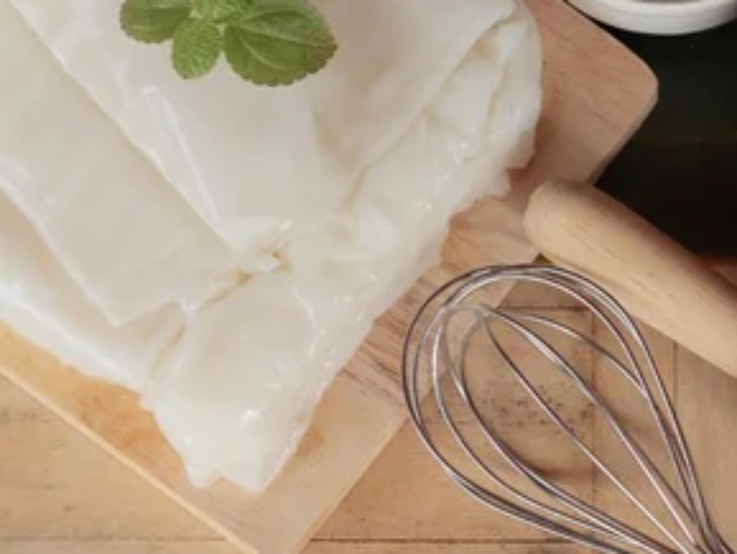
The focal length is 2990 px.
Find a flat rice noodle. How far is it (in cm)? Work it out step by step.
Position in the image: (340, 279)
Edge pixels: (187, 468), (534, 39)
Apparent size = √((534 - 187)² + (468 - 39)²) = 552 px
Actual size ≈ 14.9 cm
Distance = focal length × actual size / apparent size = 2990 × 14.9 / 552 = 80.7 cm
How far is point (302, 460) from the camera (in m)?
0.834
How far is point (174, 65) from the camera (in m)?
0.785
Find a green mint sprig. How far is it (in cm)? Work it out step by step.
Position in the image: (230, 26)
Edge pixels: (121, 6), (335, 49)
Apparent size = √((335 - 121)² + (49 - 6)²) = 218 px
Actual size ≈ 5.7 cm
Distance = focal length × actual size / apparent size = 2990 × 5.7 / 218 = 78.2 cm
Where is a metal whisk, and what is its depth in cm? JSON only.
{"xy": [643, 450], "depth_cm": 85.1}
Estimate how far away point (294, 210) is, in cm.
79.7
